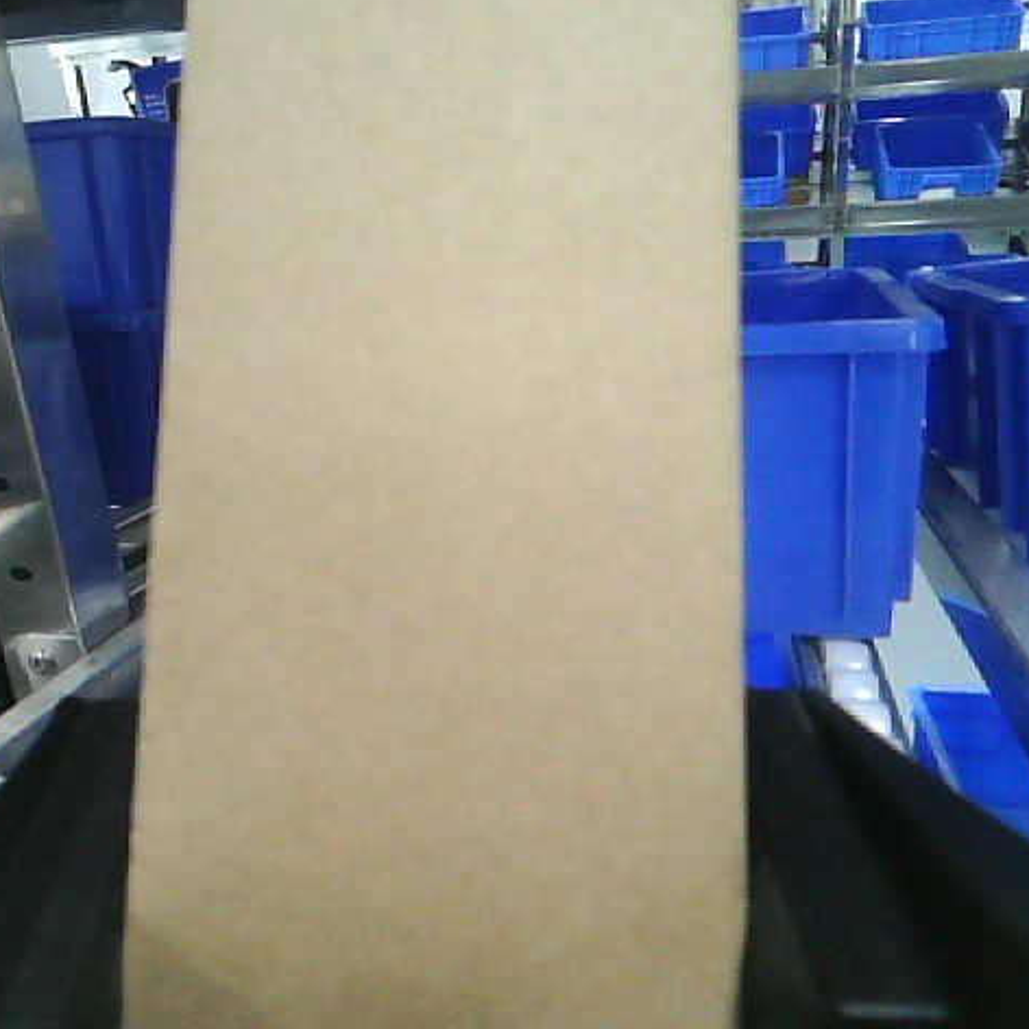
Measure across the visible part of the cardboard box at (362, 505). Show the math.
Physical span: about 4.6 cm
Edge pixels: (158, 505), (740, 505)
Span in pixels = 740 - 158 = 582 px
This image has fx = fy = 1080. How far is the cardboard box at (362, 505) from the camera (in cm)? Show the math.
Depth = focal length * physical span / span in pixels = 1080 * 4.6 / 582 = 8.5 cm
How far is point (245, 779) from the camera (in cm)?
8.6
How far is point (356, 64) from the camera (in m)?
0.088
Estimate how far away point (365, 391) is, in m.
0.087
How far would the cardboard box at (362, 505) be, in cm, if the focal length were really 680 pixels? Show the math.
Depth = focal length * physical span / span in pixels = 680 * 4.6 / 582 = 5.4 cm
